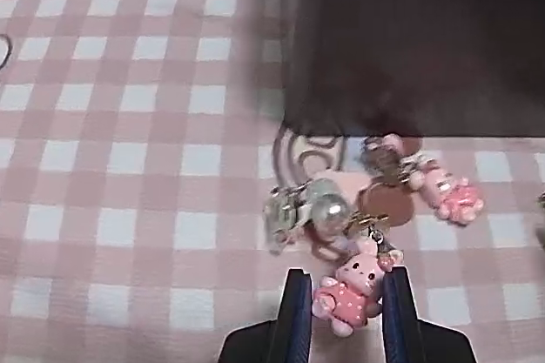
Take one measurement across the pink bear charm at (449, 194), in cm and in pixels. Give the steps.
Physical size ≈ 2.5 cm
Endpoints: (418, 163), (474, 219)
Size in pixels = √((474 - 418)² + (219 - 163)²) = 79 px
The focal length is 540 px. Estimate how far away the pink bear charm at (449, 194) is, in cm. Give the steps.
Depth = focal length × physical size / size in pixels = 540 × 2.5 / 79 = 17.1 cm
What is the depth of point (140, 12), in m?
0.20
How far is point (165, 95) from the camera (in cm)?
17.8
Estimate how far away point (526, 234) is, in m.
0.17
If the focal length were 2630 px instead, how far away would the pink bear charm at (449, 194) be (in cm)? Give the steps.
Depth = focal length × physical size / size in pixels = 2630 × 2.5 / 79 = 83.2 cm
